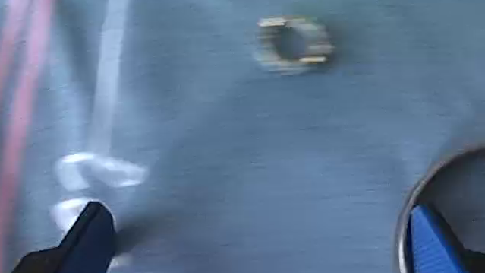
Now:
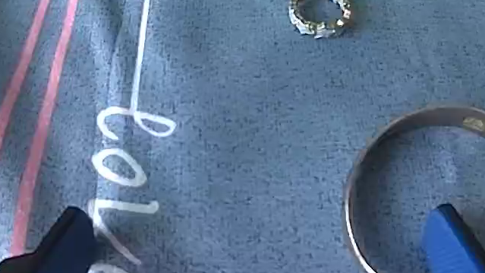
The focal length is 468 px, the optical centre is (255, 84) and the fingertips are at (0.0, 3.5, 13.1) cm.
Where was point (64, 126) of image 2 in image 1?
[28, 173]
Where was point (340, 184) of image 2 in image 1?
[315, 235]
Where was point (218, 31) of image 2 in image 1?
[188, 68]
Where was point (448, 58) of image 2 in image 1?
[431, 93]
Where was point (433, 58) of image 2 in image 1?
[414, 94]
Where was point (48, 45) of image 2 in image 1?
[16, 82]
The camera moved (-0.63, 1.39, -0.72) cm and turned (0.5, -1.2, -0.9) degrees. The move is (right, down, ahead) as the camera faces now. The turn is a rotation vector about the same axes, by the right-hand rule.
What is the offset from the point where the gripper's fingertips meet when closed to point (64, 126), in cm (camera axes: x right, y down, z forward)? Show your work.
Match in image 1: (28, 173)
Lens distortion: too large to triangulate
Estimated depth ≈ 13.9 cm
Right of the camera ≈ -6.0 cm
Down from the camera ≈ 1.3 cm
Offset = (right, down, depth) - fingertips = (-6.0, 1.3, 13.9) - (0.0, 3.5, 13.1) = (-6.0, -2.2, 0.8) cm
Between the fingers? no
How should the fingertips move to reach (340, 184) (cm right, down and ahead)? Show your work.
Match in image 1: (315, 235)
Lens distortion: small
With the camera's turn undone = (315, 235) rotated by (-0.5, 1.2, 0.9) degrees = (323, 241)
Shift in y = 241 - 184 = 57 px
Pixels from centre = 241 - 84 = 157 px
Depth = (focal length × move down - pixels from centre × move ahead) / shift = (468 × 1.39 - 157 × (-0.72)) / 57 = (650.52 - (-113.04)) / 57 = 763.56 / 57 = 13.4 cm
Right of the camera = (x - centre x) × depth / focal length = (340 - 255) × 13.4 / 468 = 2.4 cm
Down from the camera = (y - centre y) × depth / focal length = (184 - 84) × 13.4 / 468 = 2.9 cm
Offset = (right, down, depth) - fingertips = (2.4, 2.9, 13.4) - (0.0, 3.5, 13.1) = (2.4, -0.6, 0.3) cm
Between the fingers? maybe
